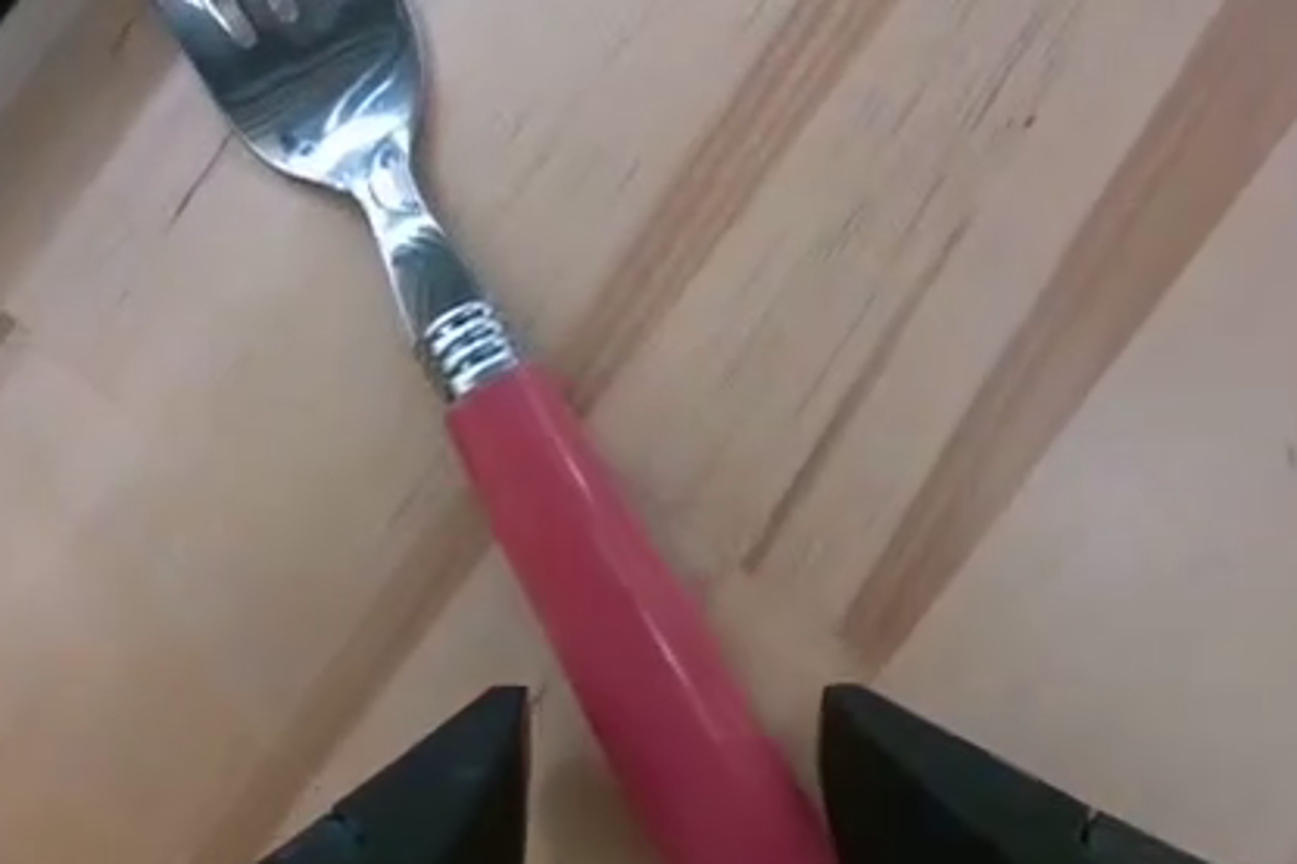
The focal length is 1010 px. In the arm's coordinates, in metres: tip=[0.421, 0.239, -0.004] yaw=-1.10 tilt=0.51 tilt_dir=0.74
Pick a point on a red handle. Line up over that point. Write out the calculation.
Red handle: at (668, 753)
Spot straight below the gripper: (689, 733)
Gap right in the image ≈ -0.002 m
Gap up in the image ≈ -0.001 m
Image right, in the arm's axes = (cos(yaw), sin(yaw)) = (cos(-1.10), sin(-1.10)) = (0.454, -0.891)
Image up, in the arm's axes = (-sin(yaw), cos(yaw)) = (0.891, 0.454)
Move = gap right × image right + gap up × image up = -0.002 × (0.454, -0.891) + (-0.001) × (0.891, 0.454) = (-0.002, 0.001) m
New position = tip + move = (0.421, 0.239) + (-0.002, 0.001) = (0.419, 0.240) m
Distance to move = √((-0.002)² + 0.001²) = 0.002 m
Lined up before moving (within 0.02 m)? 0.002 < 0.02, so yes
